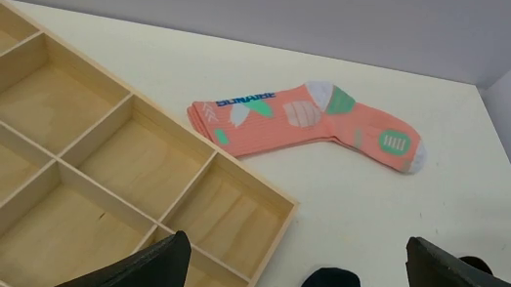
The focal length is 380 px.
1. the fabric @ (314, 112) less than 30 centimetres from the end effector fingertips
Yes or no?
No
